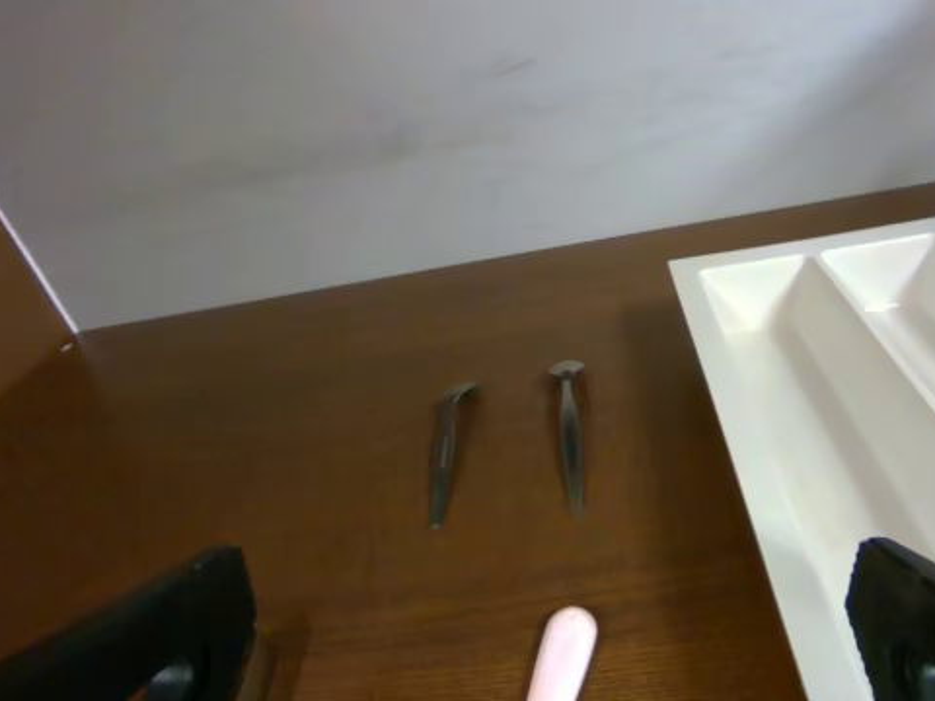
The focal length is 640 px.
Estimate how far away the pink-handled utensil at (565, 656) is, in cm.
25.8
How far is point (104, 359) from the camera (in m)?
0.591
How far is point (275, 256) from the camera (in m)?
0.624
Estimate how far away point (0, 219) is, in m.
0.603
